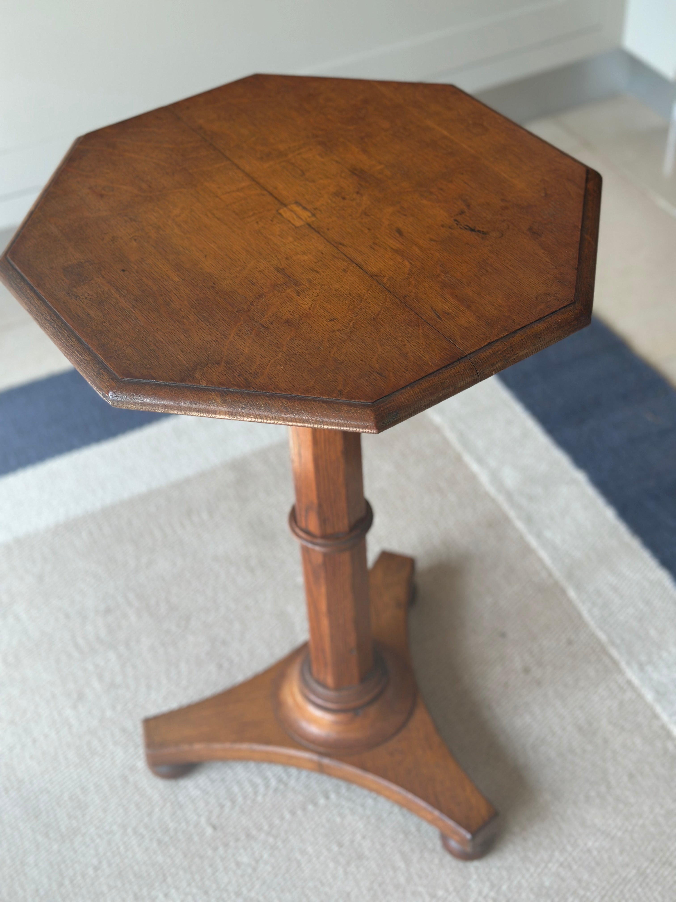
Where along the depth axis is the wooden base platform, counting from the camera?
A) 1.44 meters
B) 2.33 meters
A
